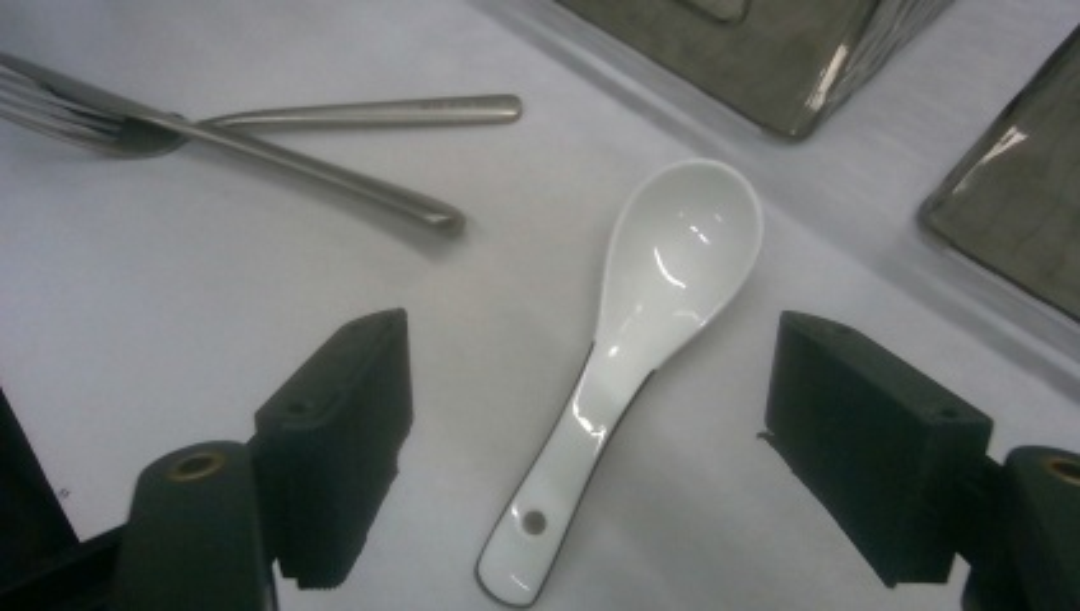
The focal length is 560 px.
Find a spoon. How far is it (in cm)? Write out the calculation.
Location: (663, 294)
Opposite edges: (482, 550), (733, 170)
Size in pixels = sqrt((733 - 482)**2 + (550 - 170)**2) = 455 px
Actual size ~ 12.9 cm
Distance = focal length * actual size / size in pixels = 560 * 12.9 / 455 = 15.9 cm
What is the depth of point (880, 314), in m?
0.169
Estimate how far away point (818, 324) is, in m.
0.093
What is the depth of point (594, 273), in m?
0.180
